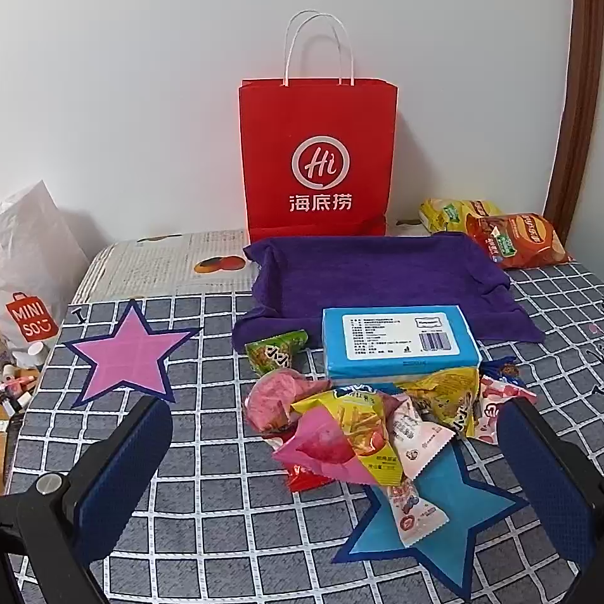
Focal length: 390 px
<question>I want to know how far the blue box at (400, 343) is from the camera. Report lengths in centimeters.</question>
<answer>Around 38.1 centimeters.</answer>
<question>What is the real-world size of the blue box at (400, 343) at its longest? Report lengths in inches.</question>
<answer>I'd guess 6.2 inches.</answer>
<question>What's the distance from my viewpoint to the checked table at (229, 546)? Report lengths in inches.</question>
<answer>The checked table at (229, 546) sits about 9.8 inches away.</answer>
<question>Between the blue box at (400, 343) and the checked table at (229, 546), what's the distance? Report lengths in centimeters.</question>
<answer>Close to 24.7 centimeters.</answer>
